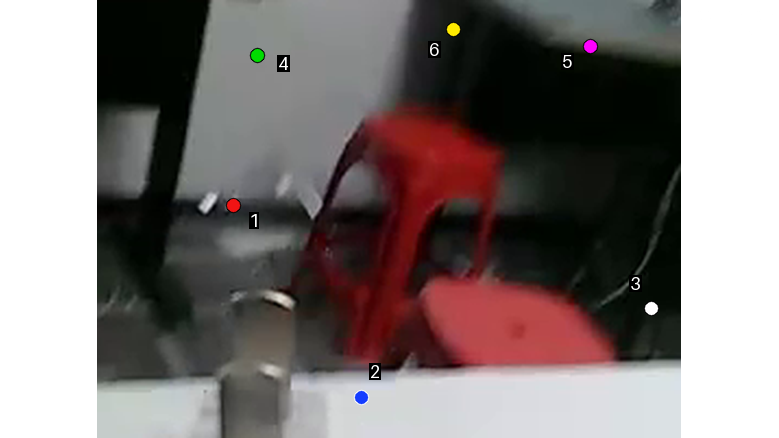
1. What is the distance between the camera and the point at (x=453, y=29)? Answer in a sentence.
The camera is 188 cm from the point at (x=453, y=29).
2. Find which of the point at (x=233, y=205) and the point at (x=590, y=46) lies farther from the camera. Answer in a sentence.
I think the point at (x=233, y=205).
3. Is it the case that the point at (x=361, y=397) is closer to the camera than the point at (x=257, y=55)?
Yep.
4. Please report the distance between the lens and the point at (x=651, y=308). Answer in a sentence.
The depth is 191 cm.
